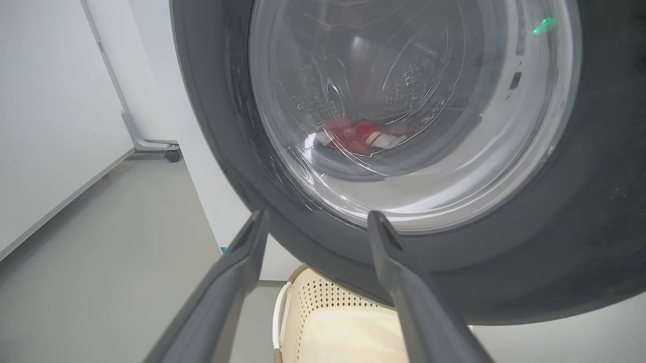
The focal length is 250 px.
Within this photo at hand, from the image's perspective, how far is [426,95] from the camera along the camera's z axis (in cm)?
35.5

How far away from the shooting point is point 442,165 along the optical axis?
1.225 feet

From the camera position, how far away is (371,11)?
0.979ft

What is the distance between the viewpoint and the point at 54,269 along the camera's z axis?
62.4 cm

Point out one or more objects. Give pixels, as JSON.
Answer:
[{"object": "wall", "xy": [45, 126]}]

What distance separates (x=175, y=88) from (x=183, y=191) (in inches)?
26.83

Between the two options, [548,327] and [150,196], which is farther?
[150,196]

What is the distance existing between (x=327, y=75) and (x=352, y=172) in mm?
149

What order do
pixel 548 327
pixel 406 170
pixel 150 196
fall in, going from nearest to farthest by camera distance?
pixel 406 170
pixel 548 327
pixel 150 196

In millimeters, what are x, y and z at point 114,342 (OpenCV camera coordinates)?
(-419, 293, 480)

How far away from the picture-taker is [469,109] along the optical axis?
0.328 metres

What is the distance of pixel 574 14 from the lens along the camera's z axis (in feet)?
0.723

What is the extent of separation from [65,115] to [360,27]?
37.39 inches

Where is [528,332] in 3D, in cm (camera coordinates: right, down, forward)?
(42.7, 27.7, 48.6)

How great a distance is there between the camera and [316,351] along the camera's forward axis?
18.29 inches

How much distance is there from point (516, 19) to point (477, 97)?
9.1cm

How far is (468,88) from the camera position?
32.1cm

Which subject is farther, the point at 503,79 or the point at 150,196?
the point at 150,196
